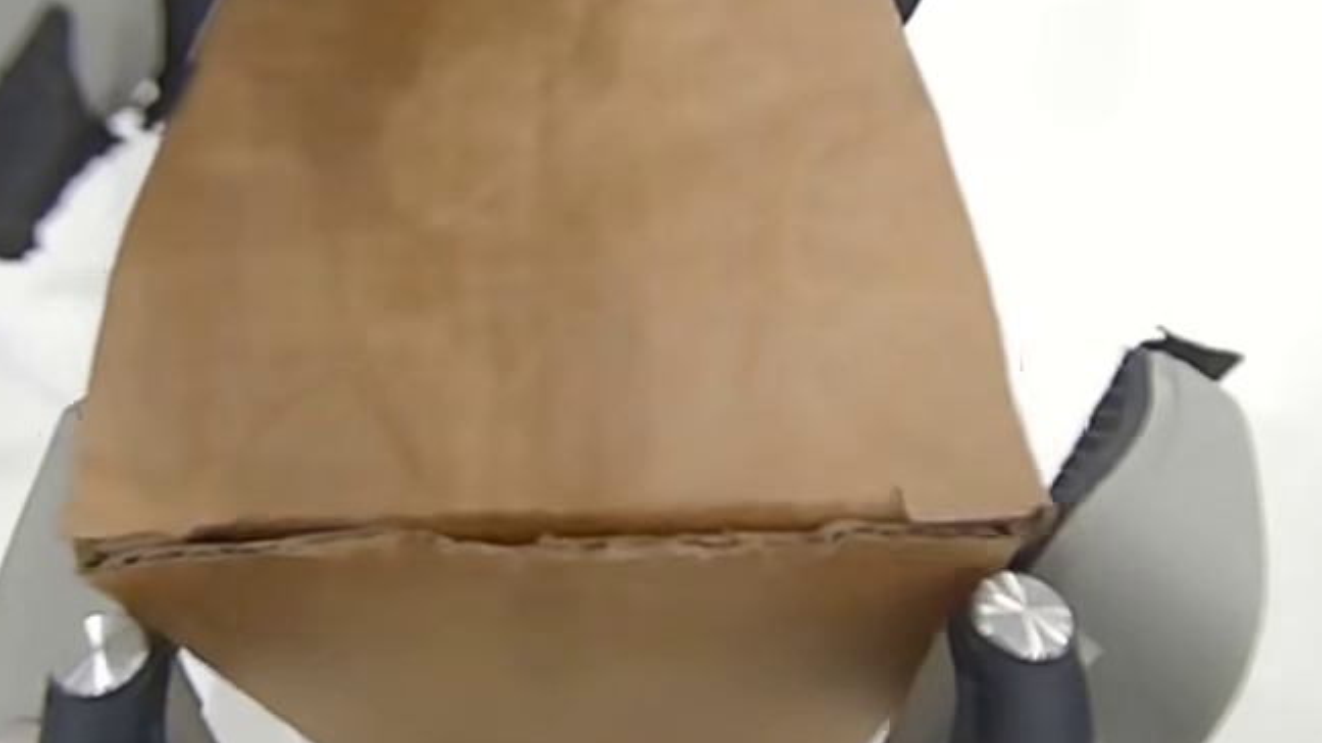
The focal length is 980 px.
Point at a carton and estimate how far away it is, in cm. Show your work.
Pixel: (547, 243)
Endpoints: (87, 380), (1005, 350)
Span in the image = √((1005 − 87)² + (380 − 350)²) = 918 px
Physical span ≈ 7.9 cm
Depth = focal length × physical span ÷ span in the image = 980 × 7.9 ÷ 918 = 8.4 cm
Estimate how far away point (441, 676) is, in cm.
10.5
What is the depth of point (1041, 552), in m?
0.08
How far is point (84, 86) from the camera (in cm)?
3.7
